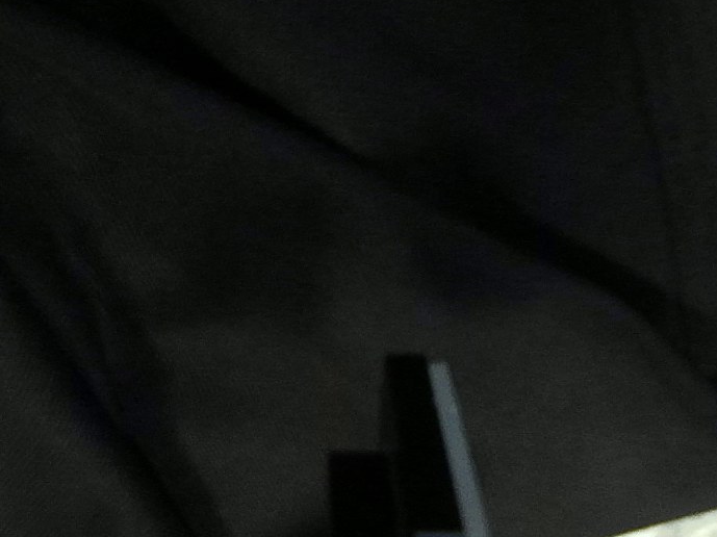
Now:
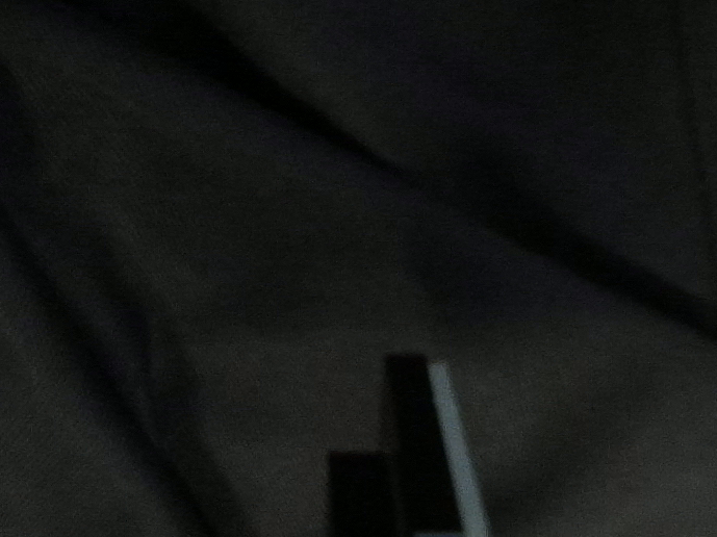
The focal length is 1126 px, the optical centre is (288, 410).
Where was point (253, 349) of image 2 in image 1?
[222, 341]
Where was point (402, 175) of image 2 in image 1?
[363, 162]
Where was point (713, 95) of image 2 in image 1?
[663, 73]
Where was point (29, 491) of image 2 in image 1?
[3, 492]
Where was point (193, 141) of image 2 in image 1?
[156, 133]
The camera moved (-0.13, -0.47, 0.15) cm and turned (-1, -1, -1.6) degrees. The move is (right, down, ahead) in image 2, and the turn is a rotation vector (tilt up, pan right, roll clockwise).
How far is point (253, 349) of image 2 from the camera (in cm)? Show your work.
Same point in image 1: (222, 341)
Lens distortion: small
Corrected for the turn = (222, 341) rotated by (1, 1, 1.6) degrees = (244, 320)
Shift in y = 320 − 349 = -29 px
Pixels from centre = 320 − 410 = -90 px
Depth = (focal length × move down − pixels from centre × move ahead) / shift = (1126 × (-0.47) − (-90) × 0.15) / (-29) = (-529.22 − (-13.5)) / (-29) = -515.72 / (-29) = 17.8 cm
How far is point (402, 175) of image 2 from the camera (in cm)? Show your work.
Same point in image 1: (363, 162)
Lens distortion: small
Corrected for the turn = (363, 162) rotated by (1, 1, 1.6) degrees = (390, 143)
Shift in y = 143 − 175 = -32 px
Pixels from centre = 143 − 410 = -267 px
Depth = (focal length × move down − pixels from centre × move ahead) / shift = (1126 × (-0.47) − (-267) × 0.15) / (-32) = (-529.22 − (-40.05)) / (-32) = -489.17 / (-32) = 15.3 cm
